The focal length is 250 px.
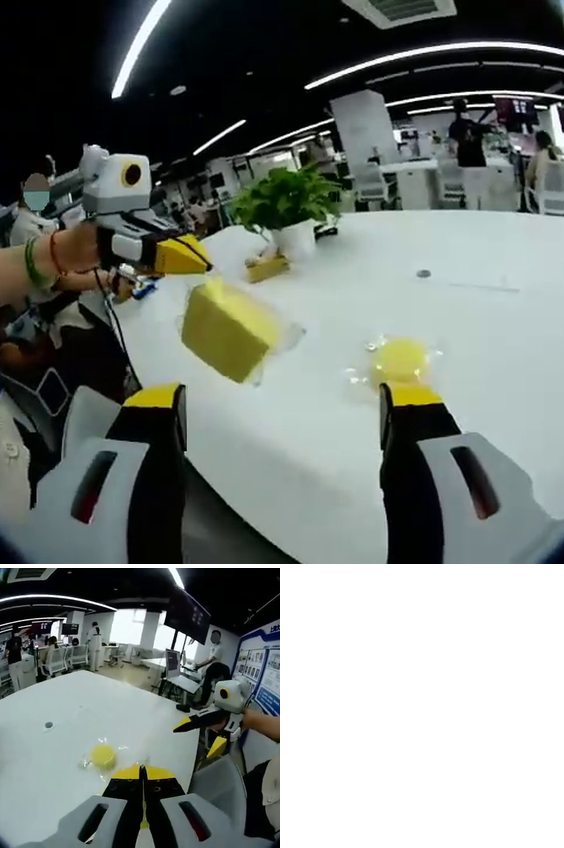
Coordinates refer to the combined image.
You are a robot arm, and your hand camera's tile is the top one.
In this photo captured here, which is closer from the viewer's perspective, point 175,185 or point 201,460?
point 201,460

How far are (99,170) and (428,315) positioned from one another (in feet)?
1.816

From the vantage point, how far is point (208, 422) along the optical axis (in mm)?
351

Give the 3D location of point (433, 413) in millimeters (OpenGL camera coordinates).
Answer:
(56, -49, -70)

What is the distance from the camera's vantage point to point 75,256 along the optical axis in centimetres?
22.4

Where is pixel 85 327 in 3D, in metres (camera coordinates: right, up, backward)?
(-0.899, -0.211, -0.858)

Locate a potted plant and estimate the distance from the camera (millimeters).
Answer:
(281,200), 728 millimeters

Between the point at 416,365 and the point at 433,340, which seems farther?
the point at 433,340

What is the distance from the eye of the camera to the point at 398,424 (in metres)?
0.069

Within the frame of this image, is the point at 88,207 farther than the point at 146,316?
No

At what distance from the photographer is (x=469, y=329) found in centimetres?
33.8

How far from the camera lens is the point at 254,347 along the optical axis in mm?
205

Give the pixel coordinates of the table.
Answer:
[517,351]

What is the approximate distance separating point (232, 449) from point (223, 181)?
605.6cm

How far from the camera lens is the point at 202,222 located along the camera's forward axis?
541.5cm

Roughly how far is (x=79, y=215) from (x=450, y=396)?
8.597ft

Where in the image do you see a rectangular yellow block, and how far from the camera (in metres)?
(227, 329), 0.211 metres

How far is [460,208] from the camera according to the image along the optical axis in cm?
237.4

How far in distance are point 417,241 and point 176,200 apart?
233.20 inches

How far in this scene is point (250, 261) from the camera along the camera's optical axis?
0.795 m
